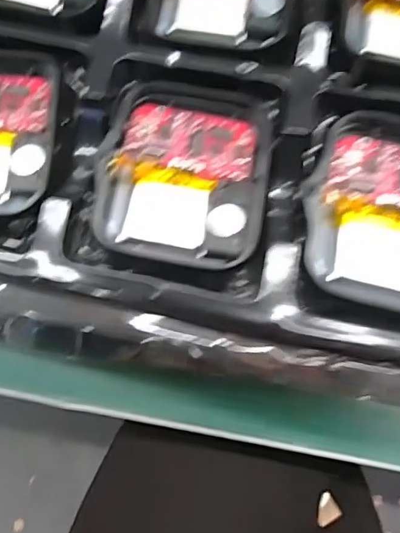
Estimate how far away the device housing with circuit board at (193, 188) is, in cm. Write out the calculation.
Endpoints: (182, 85), (182, 266)
True span ≈ 4.2 cm
Span in pixels = 266 - 85 = 181 px
Focal length ≈ 490 px
Depth = focal length * true span / span in pixels = 490 * 4.2 / 181 = 11.4 cm
